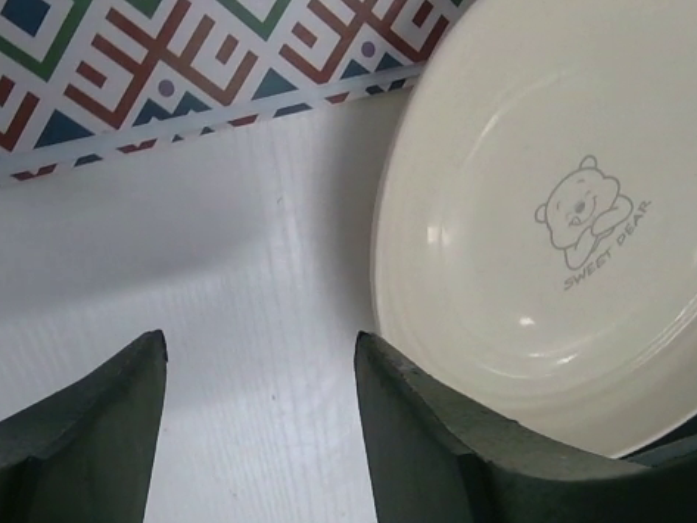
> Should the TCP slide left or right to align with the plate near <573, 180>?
right
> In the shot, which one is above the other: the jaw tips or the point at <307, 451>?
the jaw tips
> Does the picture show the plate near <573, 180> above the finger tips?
yes
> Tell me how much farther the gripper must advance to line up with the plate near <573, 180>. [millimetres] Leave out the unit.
81
